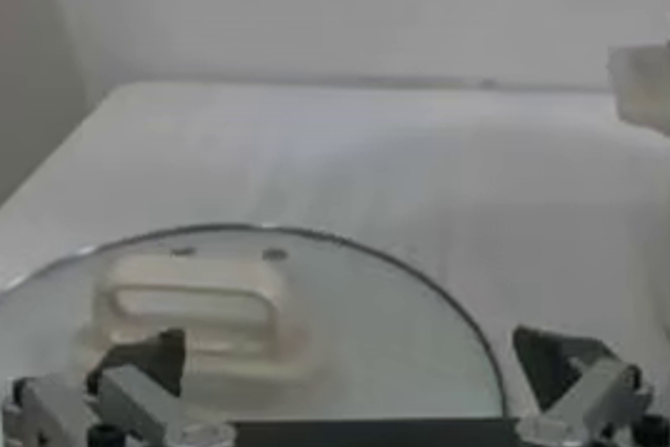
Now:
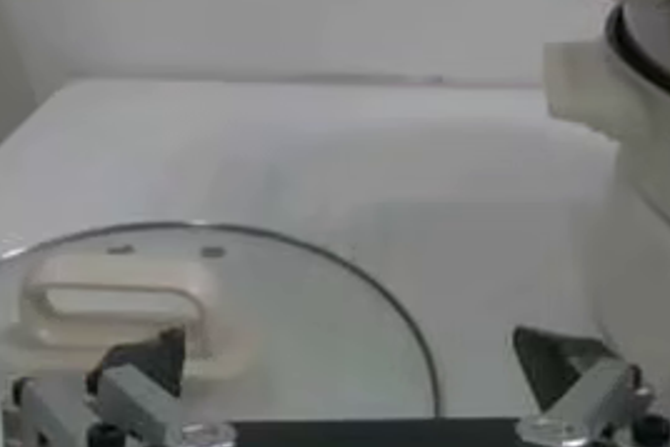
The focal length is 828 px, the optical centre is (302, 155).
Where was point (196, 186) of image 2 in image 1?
[253, 188]
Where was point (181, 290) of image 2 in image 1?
[251, 292]
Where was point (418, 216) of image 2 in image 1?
[477, 219]
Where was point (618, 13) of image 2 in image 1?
out of view
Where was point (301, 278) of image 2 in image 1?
[362, 280]
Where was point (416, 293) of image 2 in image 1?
[478, 296]
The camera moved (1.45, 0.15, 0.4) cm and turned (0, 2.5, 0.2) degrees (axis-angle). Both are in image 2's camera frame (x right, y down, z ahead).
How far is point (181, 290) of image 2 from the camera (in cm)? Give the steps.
Same point in image 1: (251, 292)
Lens distortion: small
With the camera's turn undone = (251, 292) rotated by (0, -2.5, -0.2) degrees = (215, 293)
Parallax in x = 215 - 181 = 34 px
Pixels from centre = 215 - 302 = -87 px
Depth = (focal length × move right - pixels from centre × move ahead) / parallax = (828 × 1.45 - (-87) × 0.4) / 34 = (1200.6 - (-34.8)) / 34 = 1235.4 / 34 = 36.3 cm
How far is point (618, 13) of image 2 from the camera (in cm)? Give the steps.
Same point in image 1: out of view, so can't triangulate
Depth by eye ≈ 39.6 cm
